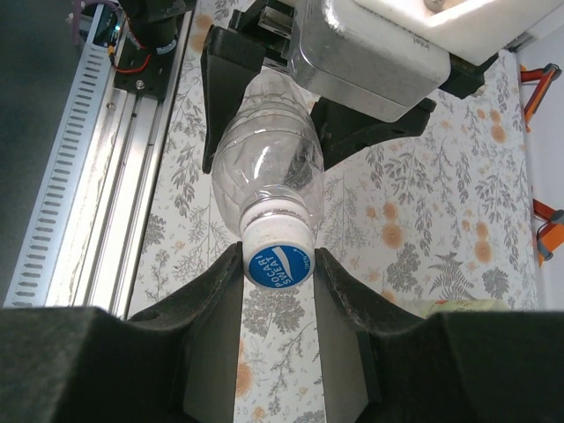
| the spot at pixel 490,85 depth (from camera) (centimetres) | 75 |
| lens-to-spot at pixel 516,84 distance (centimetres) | 78 |
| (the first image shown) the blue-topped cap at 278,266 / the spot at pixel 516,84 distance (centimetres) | 89 |
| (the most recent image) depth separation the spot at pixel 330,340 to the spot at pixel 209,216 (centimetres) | 39 |
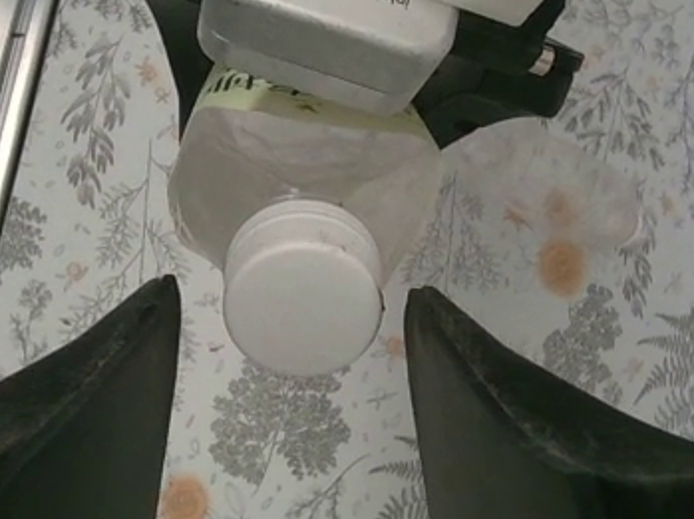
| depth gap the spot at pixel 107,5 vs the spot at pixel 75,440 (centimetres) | 40 |
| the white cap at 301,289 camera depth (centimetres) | 14 |
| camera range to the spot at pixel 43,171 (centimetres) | 46 |
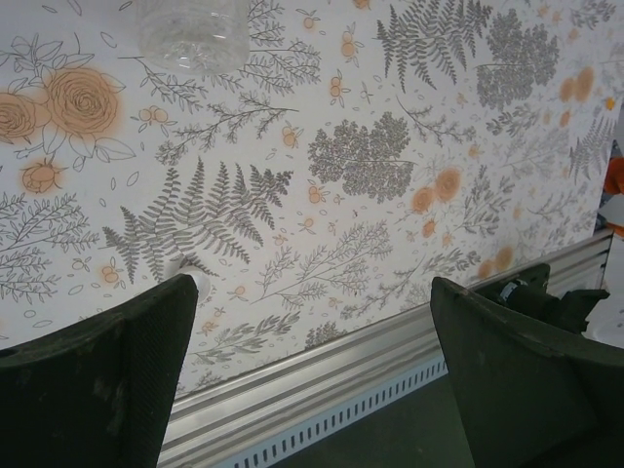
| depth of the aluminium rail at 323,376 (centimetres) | 43 |
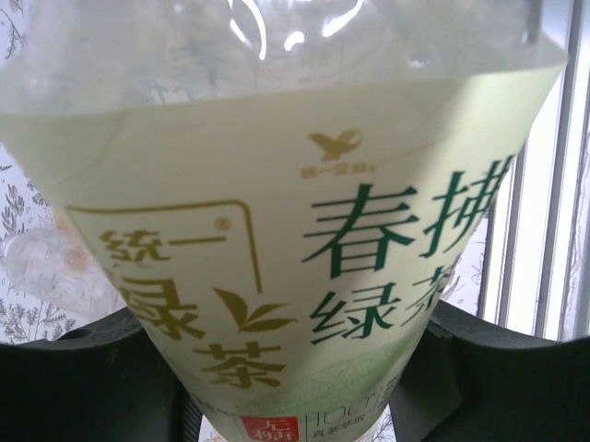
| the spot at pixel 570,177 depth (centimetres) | 29 |
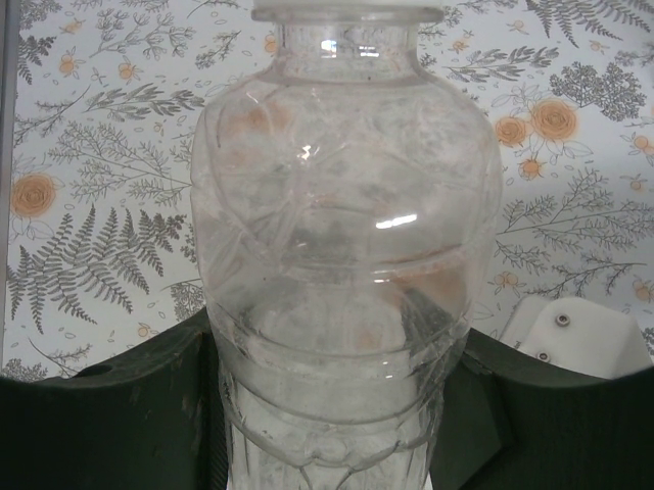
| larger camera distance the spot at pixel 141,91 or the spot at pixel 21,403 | spot at pixel 141,91 |
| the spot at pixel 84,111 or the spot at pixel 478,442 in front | spot at pixel 478,442 |
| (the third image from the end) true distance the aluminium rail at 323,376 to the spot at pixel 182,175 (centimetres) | 27 |
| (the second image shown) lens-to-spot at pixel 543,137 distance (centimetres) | 59 |
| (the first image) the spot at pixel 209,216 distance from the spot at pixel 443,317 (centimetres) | 47 |
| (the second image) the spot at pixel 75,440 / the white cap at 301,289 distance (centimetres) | 6 |
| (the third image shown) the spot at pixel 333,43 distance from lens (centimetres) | 33 |
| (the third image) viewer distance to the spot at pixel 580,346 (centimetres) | 8 |
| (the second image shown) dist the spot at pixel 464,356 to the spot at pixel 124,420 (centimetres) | 5 |
